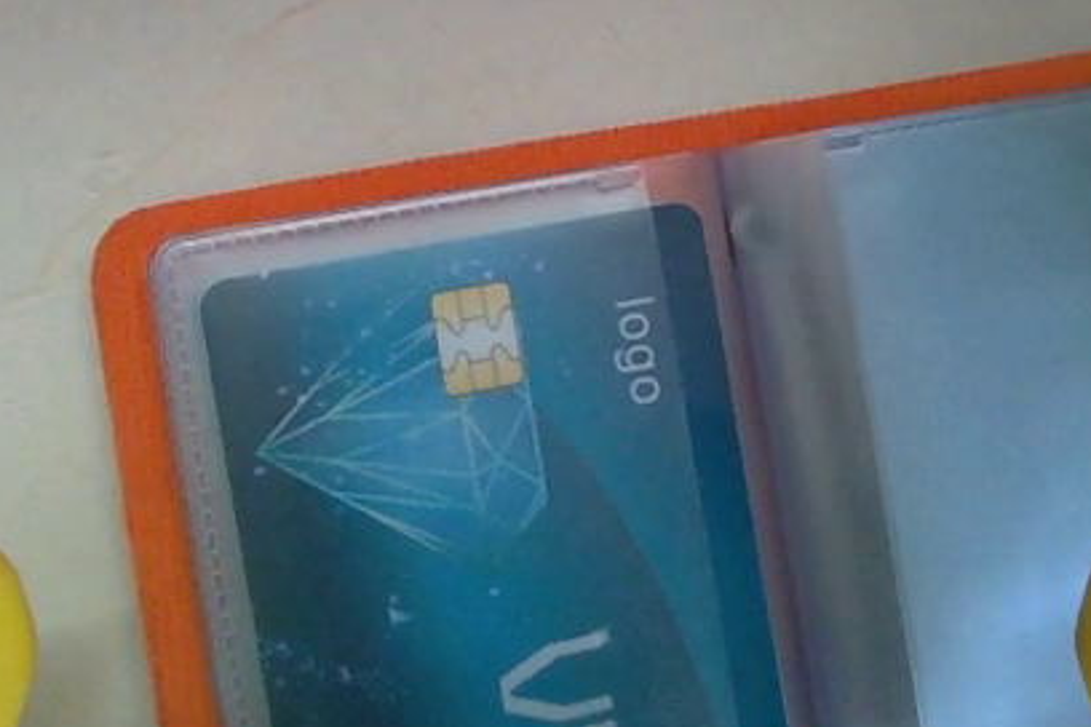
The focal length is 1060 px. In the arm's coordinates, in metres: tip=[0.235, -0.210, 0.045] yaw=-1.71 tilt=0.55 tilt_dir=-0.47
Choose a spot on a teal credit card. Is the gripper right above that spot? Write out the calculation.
Teal credit card: at (482, 559)
Going straight down, the gripper lands at: (511, 540)
Gap right in the image ≈ -0.003 m
Gap up in the image ≈ -0.002 m
Image right, in the arm's axes = (cos(yaw), sin(yaw)) = (cos(-1.71), sin(-1.71)) = (-0.139, -0.990)
Image up, in the arm's axes = (-sin(yaw), cos(yaw)) = (0.990, -0.139)
Move = gap right · image right + gap up · image up = -0.003 · (-0.139, -0.990) + (-0.002) · (0.990, -0.139) = (-0.002, 0.003) m
New position = tip + move = (0.235, -0.210) + (-0.002, 0.003) = (0.233, -0.207) m
Distance to move = √((-0.002)² + 0.003²) = 0.004 m
Lined up (within 0.02 m)? 0.004 < 0.02, so yes
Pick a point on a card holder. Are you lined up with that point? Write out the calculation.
Card holder: at (140, 455)
Going straight down, the gripper lands at: (511, 540)
Gap right in the image ≈ -0.040 m
Gap up in the image ≈ 0.010 m
Image right, in the arm's axes = (cos(yaw), sin(yaw)) = (cos(-1.71), sin(-1.71)) = (-0.139, -0.990)
Image up, in the arm's axes = (-sin(yaw), cos(yaw)) = (0.990, -0.139)
Move = gap right · image right + gap up · image up = -0.040 · (-0.139, -0.990) + 0.010 · (0.990, -0.139) = (0.015, 0.038) m
New position = tip + move = (0.235, -0.210) + (0.015, 0.038) = (0.250, -0.172) m
Distance to move = √(0.015² + 0.038²) = 0.041 m
Lined up (within 0.02 m)? 0.041 ≥ 0.02, so no
